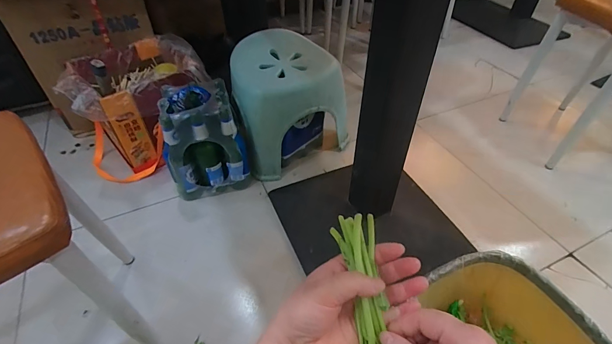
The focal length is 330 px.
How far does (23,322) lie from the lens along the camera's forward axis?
2.279ft

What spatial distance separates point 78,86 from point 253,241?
613mm

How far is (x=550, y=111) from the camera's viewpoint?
1.246 metres

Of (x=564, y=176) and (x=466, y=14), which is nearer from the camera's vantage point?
(x=564, y=176)

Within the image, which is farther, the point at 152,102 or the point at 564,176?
the point at 564,176

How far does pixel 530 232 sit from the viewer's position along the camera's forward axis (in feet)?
2.819

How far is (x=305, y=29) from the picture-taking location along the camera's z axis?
1711 millimetres

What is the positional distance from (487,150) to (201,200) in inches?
36.68

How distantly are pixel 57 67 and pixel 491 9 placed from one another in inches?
81.84

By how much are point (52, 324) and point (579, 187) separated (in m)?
1.405

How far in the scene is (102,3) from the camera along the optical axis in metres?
0.899

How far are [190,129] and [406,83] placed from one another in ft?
1.692

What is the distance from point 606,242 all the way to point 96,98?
52.32 inches

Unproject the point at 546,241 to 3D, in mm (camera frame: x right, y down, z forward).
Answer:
(614, 177, 837)

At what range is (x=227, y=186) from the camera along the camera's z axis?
36.44 inches

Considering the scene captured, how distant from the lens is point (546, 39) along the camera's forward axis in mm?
974

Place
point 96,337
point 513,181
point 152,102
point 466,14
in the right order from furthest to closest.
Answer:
point 466,14 > point 513,181 > point 152,102 > point 96,337

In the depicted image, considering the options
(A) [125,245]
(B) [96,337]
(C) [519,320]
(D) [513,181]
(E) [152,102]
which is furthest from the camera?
(D) [513,181]

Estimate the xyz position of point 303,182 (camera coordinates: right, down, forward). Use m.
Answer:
(-0.008, 0.030, 0.963)

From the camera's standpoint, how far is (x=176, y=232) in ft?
2.674

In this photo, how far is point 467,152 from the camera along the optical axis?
1093mm

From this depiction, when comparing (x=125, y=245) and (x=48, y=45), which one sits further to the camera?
(x=48, y=45)

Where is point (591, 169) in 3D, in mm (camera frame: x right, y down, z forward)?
(930, -7, 1068)
